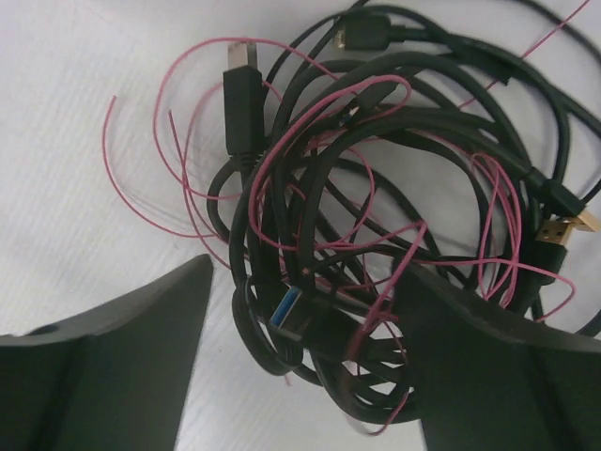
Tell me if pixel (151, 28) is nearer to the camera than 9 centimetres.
No
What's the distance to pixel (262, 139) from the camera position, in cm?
About 15.8 centimetres
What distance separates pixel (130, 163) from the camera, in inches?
About 7.3 inches
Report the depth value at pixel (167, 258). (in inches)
About 7.7 inches
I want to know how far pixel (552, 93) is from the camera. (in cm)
About 18.1 centimetres
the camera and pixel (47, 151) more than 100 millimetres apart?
Yes
